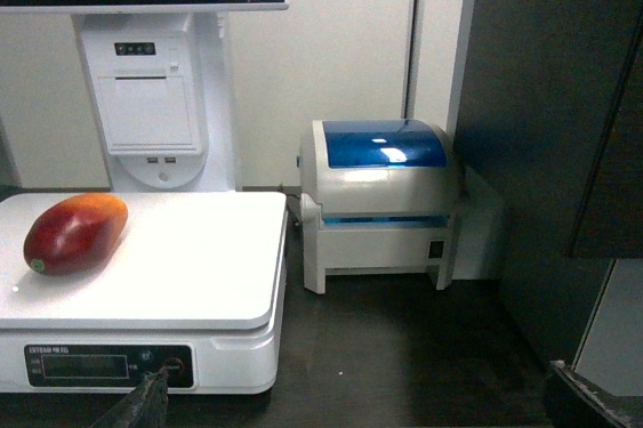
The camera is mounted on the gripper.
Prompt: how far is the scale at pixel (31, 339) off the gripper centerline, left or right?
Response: Left by 22.2 centimeters.

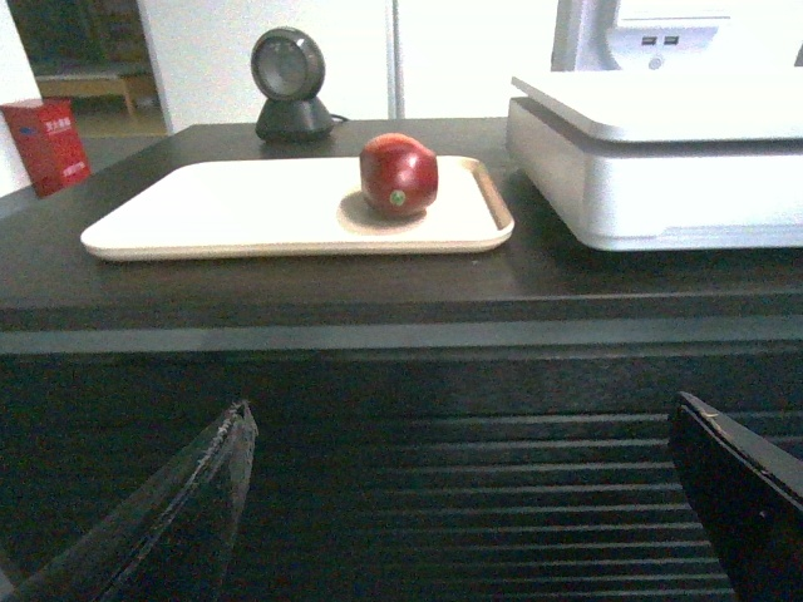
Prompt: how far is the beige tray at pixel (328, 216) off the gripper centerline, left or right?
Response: Left by 7.7 centimeters.

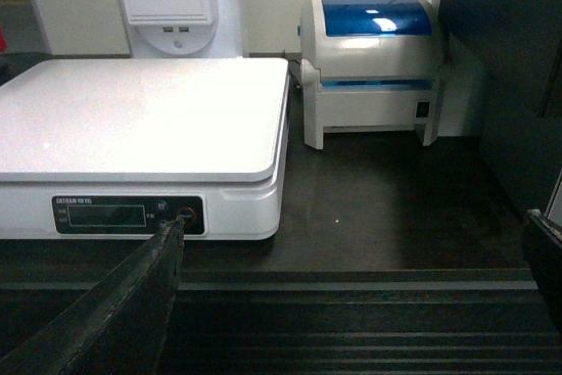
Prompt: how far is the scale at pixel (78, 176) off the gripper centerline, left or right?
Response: Left by 20.4 centimeters.

